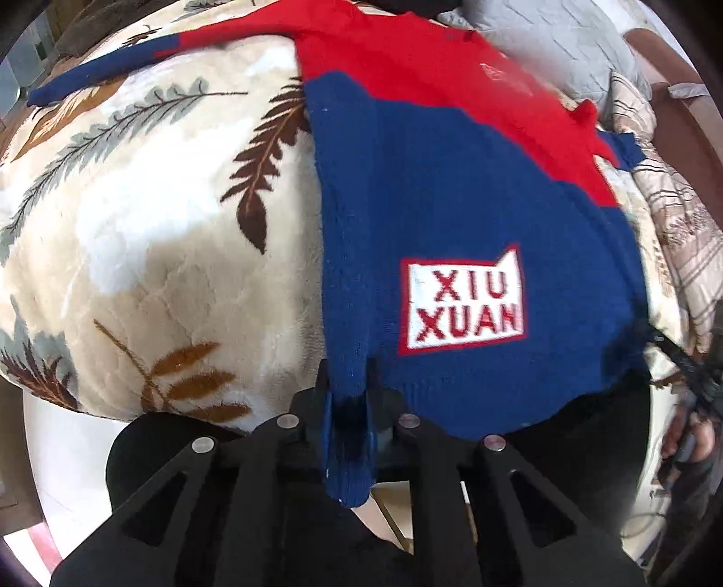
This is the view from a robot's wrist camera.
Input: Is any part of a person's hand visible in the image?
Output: Yes, at the right edge.
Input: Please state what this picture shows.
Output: The picture shows a garment laid out on a leaf-patterned cream cover, with the black jaws of a gripper in the foreground.
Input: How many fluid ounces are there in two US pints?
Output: 32 US fluid ounces.
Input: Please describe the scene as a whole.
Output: A long-sleeved garment is spread across a soft cover decorated with leaves, and other fabric items lie beyond it. The dark jaws of a gripper extend into view from the bottom of the image. At the right edge, a hand is partly visible holding a dark device.
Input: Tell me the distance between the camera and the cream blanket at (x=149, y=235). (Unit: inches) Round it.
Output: around 4 inches
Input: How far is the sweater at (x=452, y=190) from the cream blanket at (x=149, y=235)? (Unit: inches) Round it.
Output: around 6 inches
